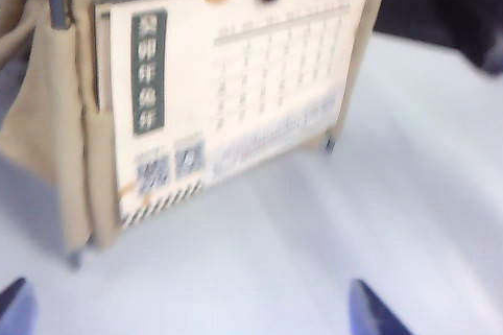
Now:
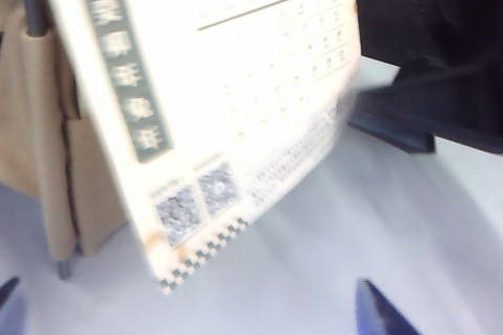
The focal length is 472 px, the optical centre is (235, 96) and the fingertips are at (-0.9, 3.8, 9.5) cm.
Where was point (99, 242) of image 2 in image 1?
[111, 226]
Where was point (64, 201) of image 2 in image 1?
[78, 183]
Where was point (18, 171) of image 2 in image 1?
[40, 154]
